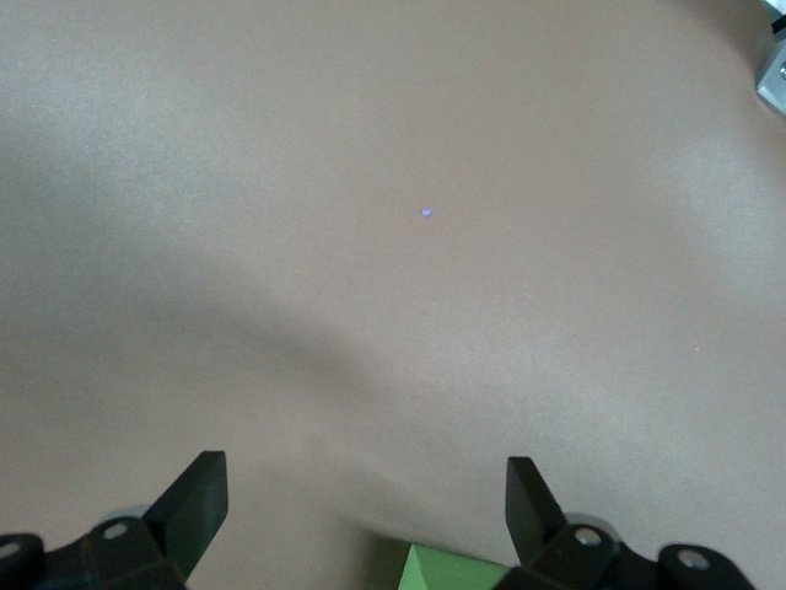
Getting the fingertips onto the green block located at (430,568) requires moving 1.0 inches to the right, 2.9 inches down and 2.3 inches forward.
